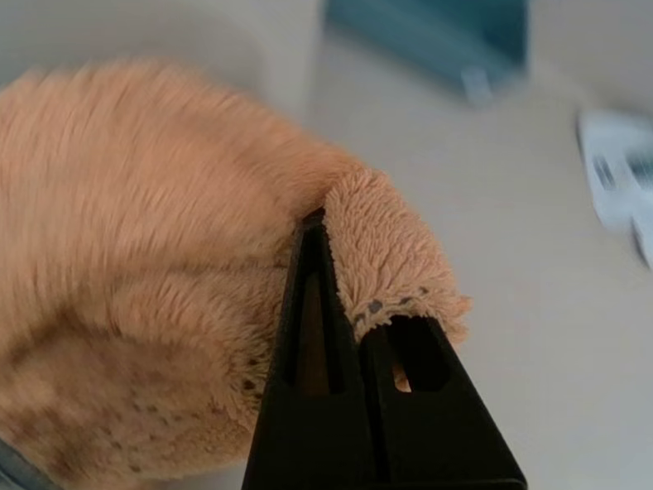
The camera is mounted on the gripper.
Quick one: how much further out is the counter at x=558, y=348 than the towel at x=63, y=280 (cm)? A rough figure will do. approximately 14 centimetres
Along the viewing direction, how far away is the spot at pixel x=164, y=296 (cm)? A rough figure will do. approximately 13 centimetres
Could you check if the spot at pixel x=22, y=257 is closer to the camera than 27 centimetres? yes
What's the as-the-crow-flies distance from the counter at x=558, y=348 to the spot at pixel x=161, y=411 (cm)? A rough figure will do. approximately 20 centimetres
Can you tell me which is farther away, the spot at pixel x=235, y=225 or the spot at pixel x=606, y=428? the spot at pixel x=606, y=428
